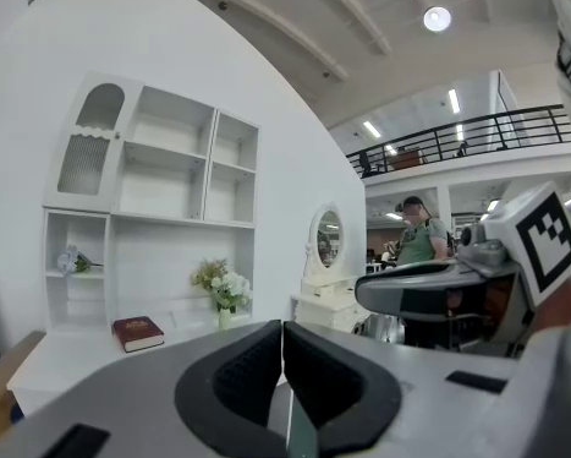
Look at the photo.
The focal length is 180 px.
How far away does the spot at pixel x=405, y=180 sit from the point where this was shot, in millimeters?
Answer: I'd estimate 3750 millimeters.
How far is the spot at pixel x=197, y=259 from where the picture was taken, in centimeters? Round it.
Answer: 103 centimeters.
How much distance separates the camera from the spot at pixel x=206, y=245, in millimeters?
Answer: It's roughly 1070 millimeters from the lens.
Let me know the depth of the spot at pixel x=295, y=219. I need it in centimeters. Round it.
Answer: Close to 156 centimeters.
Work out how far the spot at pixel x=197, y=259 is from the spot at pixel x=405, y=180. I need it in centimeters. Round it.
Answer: That's roughly 443 centimeters.
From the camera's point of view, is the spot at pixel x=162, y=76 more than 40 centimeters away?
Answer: yes
